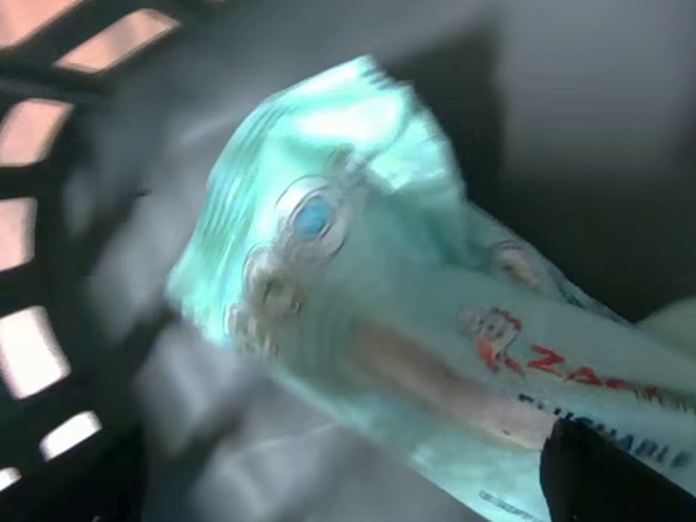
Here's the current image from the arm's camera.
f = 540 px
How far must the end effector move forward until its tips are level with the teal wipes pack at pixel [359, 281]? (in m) Roughly 0.022 m ahead of the tips.
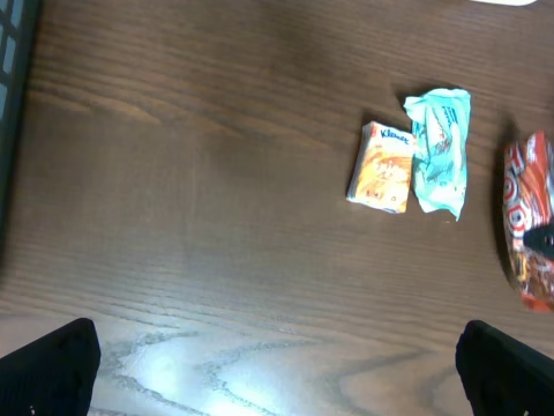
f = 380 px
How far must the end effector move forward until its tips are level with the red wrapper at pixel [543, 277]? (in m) Roughly 0.215 m ahead of the tips.
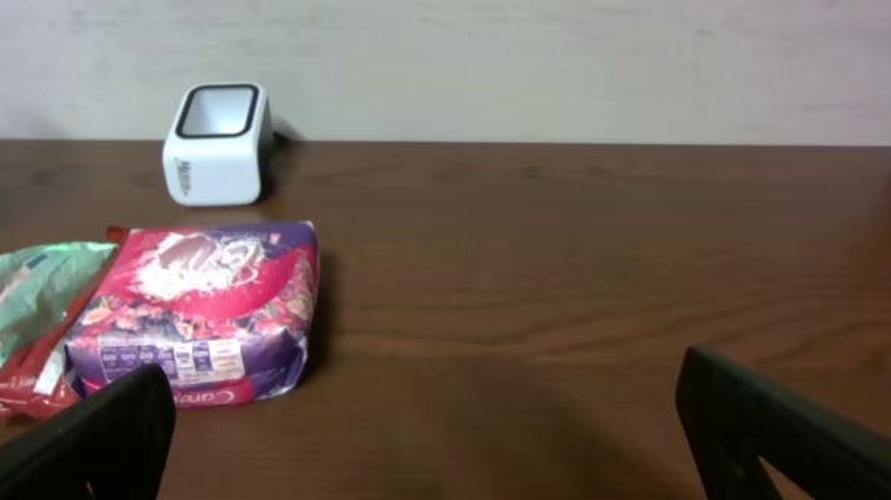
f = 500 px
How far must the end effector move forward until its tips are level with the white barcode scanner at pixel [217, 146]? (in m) Roughly 0.373 m ahead of the tips.
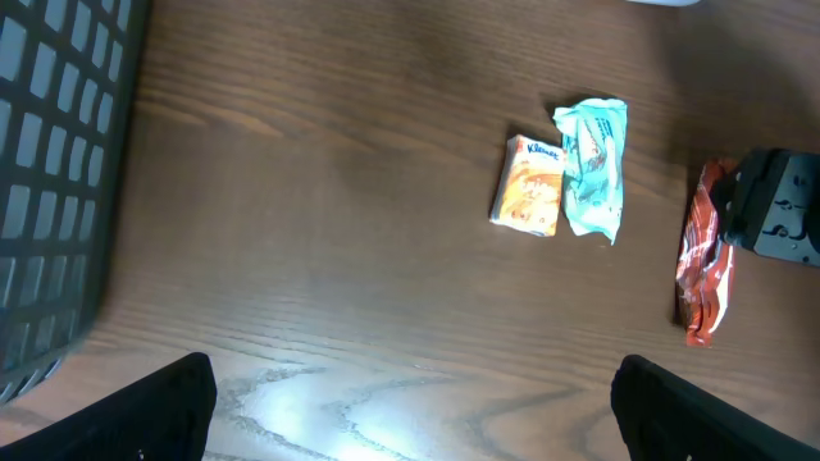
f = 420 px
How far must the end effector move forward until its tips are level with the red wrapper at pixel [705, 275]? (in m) Roughly 0.245 m ahead of the tips.
